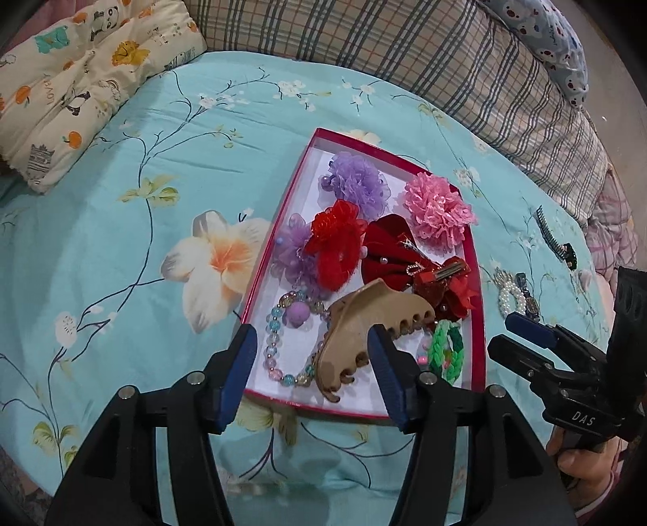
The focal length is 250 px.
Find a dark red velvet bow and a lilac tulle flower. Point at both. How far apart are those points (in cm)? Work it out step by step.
Dark red velvet bow: at (403, 267), depth ≈ 21.8 cm
Lilac tulle flower: at (356, 181), depth ≈ 22.4 cm
Gap in the image plane ≈ 9.1 cm
Depth gap = 22.4 - 21.8 = 0.6 cm
Straight-line distance = sqrt(gap in the image plane^2 + depth gap^2) = sqrt(9.1^2 + 0.6^2) = 9.1 cm
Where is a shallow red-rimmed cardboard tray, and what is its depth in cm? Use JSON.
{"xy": [360, 402], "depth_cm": 16.4}
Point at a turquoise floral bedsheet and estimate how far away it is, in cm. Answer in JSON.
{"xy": [113, 293], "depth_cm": 15.3}
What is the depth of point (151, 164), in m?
0.22
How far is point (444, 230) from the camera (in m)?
0.24
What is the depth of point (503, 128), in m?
0.38
